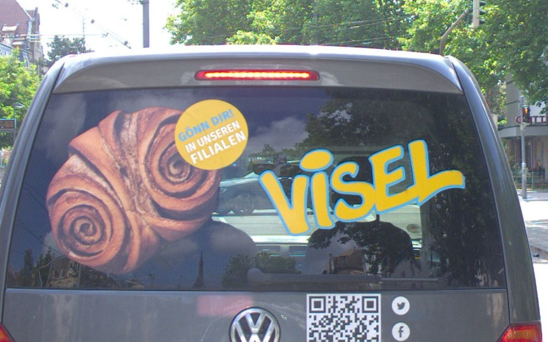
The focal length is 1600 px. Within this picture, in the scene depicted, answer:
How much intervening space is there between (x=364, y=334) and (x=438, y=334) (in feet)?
0.64

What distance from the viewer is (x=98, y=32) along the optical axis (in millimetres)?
56494

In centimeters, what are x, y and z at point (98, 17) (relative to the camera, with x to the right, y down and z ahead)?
(-614, -534, 5636)

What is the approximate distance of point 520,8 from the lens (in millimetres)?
68584

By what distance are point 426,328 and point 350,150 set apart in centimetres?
51

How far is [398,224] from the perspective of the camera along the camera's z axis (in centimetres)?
424

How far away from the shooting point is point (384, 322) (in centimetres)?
418

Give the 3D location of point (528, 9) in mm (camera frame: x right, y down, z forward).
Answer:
(10946, -6936, 68503)

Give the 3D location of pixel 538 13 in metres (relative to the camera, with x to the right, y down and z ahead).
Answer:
(11.54, -6.82, 69.45)

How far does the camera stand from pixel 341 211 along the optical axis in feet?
13.7

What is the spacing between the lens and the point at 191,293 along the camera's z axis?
422cm

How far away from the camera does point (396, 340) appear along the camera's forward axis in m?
4.20

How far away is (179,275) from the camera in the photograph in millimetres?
4121

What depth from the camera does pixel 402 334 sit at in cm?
420

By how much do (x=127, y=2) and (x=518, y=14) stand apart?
2084 cm
